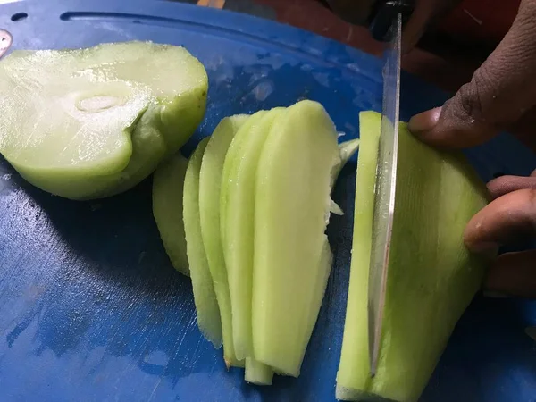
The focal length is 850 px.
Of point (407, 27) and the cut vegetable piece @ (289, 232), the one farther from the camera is point (407, 27).
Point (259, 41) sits 0.409 m from the camera.
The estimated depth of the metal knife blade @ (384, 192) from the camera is 0.305 m.
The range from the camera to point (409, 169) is 0.317 m.
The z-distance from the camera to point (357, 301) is 0.305 m.
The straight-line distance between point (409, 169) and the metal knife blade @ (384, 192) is 0.019 m.
